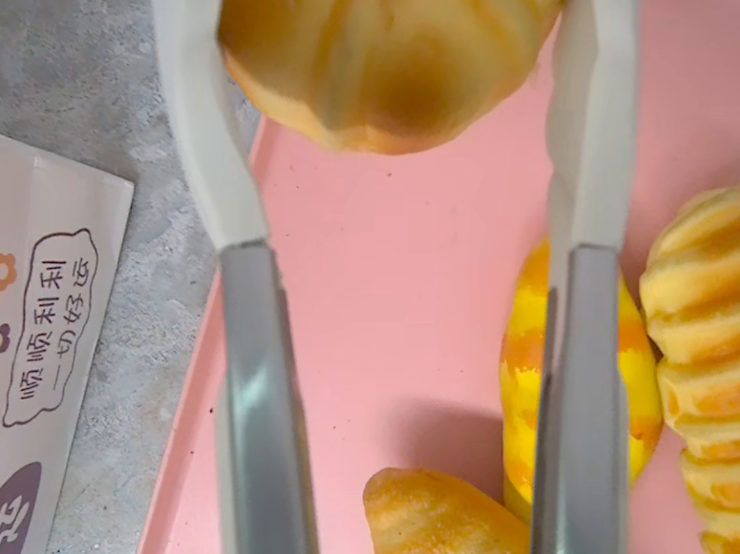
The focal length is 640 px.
please estimate depth for the surface at x=404, y=453
1. 17.6 in
2. 6.6 in
3. 10.8 in
Answer: 3.
please estimate depth for the surface at x=364, y=226
1. 40.7 in
2. 21.2 in
3. 5.7 in
4. 11.0 in
Answer: 4.
please estimate depth for the surface at x=382, y=277
1. 10.9 in
2. 15.7 in
3. 22.6 in
4. 32.4 in
Answer: 1.
please estimate depth for the surface at x=585, y=171
1. 9.1 in
2. 3.1 in
3. 5.3 in
Answer: 2.
please estimate depth for the surface at x=0, y=443
1. 10.2 in
2. 20.4 in
Answer: 1.
please estimate depth for the surface at x=306, y=109
1. 4.1 in
2. 2.5 in
3. 1.5 in
4. 6.8 in
Answer: 1.
Report the depth value at the surface at x=374, y=84.
1. 4.1 in
2. 5.9 in
3. 12.5 in
4. 8.6 in
Answer: 1.
